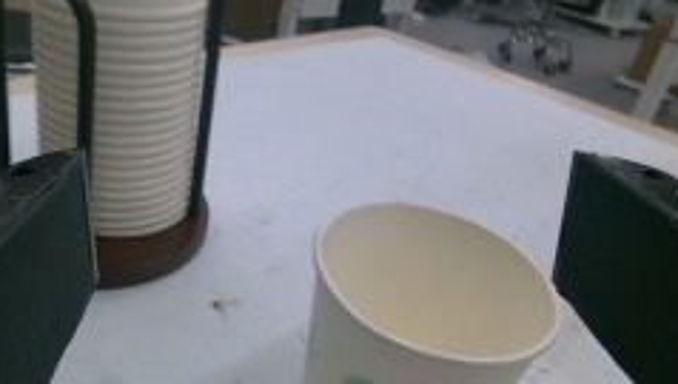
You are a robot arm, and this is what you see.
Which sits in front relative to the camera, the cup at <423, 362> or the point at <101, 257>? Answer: The cup at <423, 362> is closer.
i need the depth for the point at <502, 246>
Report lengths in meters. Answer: About 0.195 metres.
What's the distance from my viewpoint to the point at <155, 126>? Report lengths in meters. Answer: Depth: 0.256 metres.
